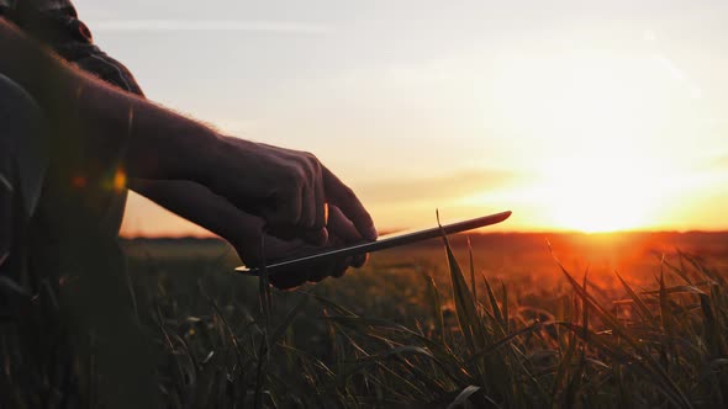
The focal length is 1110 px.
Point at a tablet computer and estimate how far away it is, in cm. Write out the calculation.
Pixel: (379, 243)
Opposite edges: (236, 270), (510, 216)
Size in the image = √((510 − 236)² + (270 − 216)²) = 279 px
True size ≈ 23.0 cm
Distance from the camera = focal length × true size ÷ size in the image = 1110 × 23.0 ÷ 279 = 91.5 cm
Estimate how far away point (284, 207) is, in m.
0.847
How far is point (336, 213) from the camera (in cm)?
101.7
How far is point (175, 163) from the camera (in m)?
0.771
